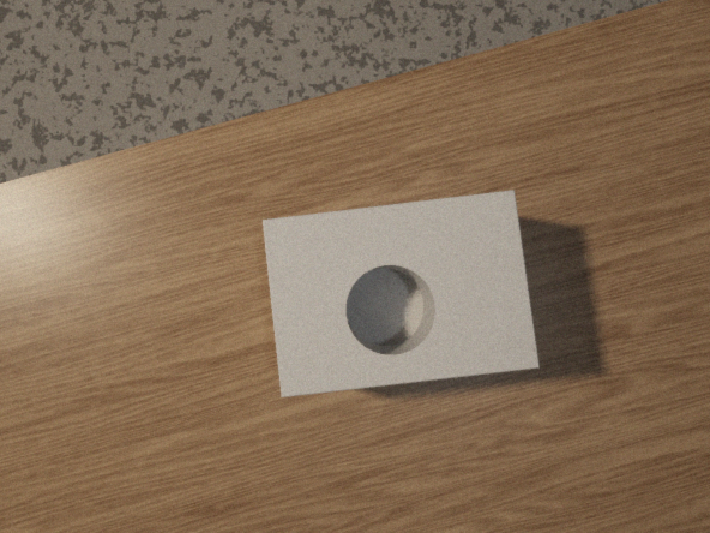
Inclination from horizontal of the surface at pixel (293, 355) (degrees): 0
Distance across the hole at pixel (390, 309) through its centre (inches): 1.7
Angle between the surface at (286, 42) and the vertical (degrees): 90
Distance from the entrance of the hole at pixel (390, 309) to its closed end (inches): 1.6
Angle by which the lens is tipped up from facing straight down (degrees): 2
